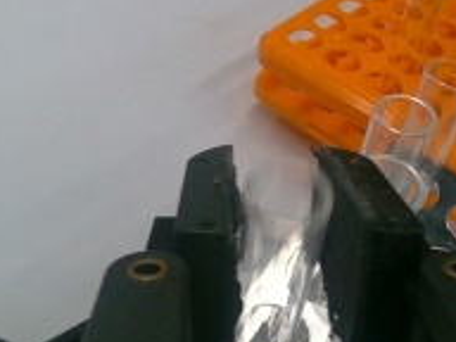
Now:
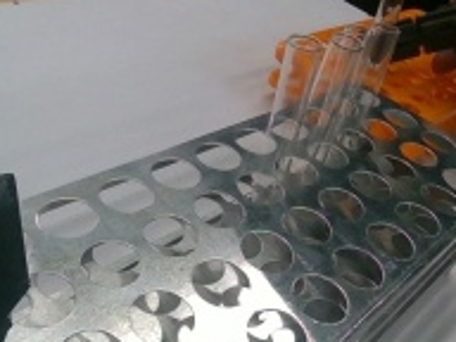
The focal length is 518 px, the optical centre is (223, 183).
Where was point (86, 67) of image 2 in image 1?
out of view
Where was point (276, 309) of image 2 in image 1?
out of view
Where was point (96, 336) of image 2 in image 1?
out of view
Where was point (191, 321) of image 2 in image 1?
out of view
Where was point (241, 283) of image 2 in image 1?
out of view
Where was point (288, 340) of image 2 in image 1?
out of view
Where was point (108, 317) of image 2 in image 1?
out of view
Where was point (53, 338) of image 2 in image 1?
out of view
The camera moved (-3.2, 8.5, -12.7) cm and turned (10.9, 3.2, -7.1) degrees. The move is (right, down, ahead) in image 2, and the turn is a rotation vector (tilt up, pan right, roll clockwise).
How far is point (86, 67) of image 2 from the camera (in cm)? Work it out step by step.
Same point in image 1: out of view, so can't triangulate
Depth: about 38.6 cm
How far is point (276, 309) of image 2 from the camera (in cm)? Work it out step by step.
Same point in image 1: out of view, so can't triangulate
Depth: about 15.9 cm
